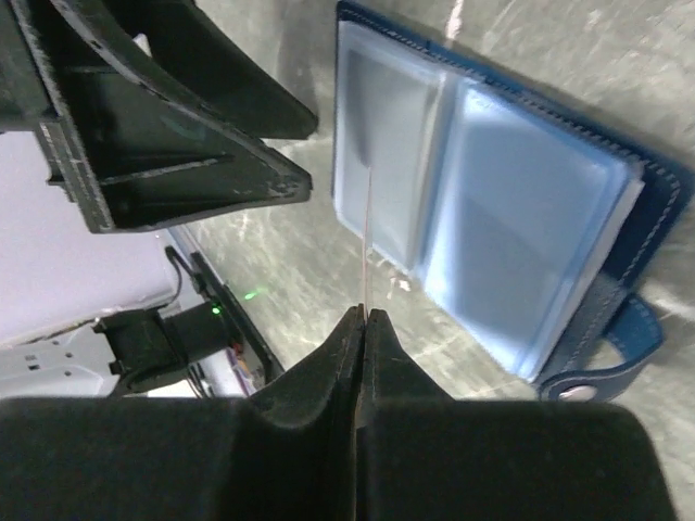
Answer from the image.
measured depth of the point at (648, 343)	13.7 cm.
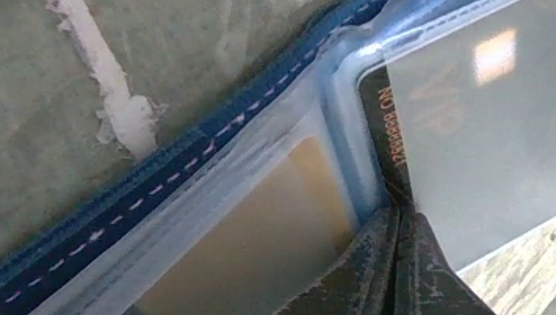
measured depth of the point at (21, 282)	9.5 cm.
